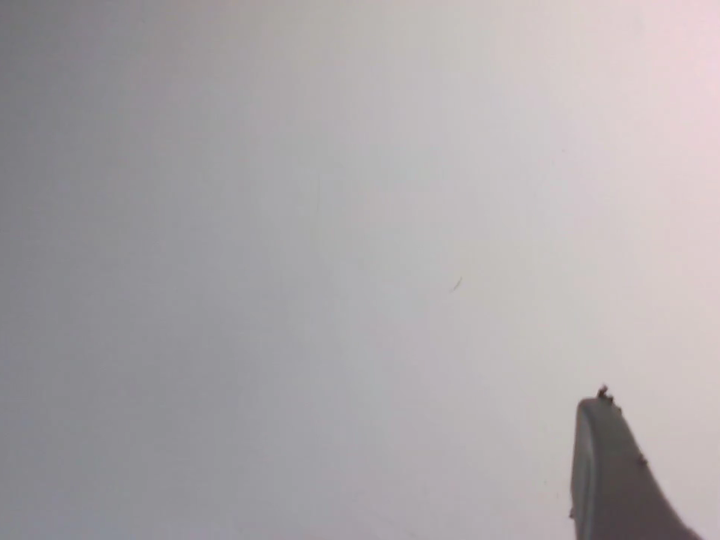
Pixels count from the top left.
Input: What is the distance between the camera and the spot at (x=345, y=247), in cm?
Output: 74.9cm
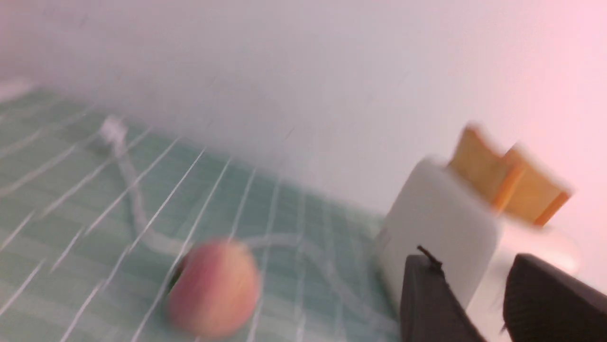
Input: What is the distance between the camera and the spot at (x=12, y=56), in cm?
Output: 75.1cm
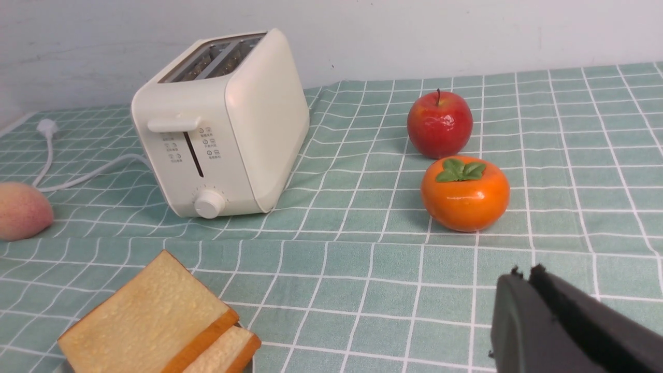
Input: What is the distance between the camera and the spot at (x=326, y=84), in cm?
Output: 88.0cm
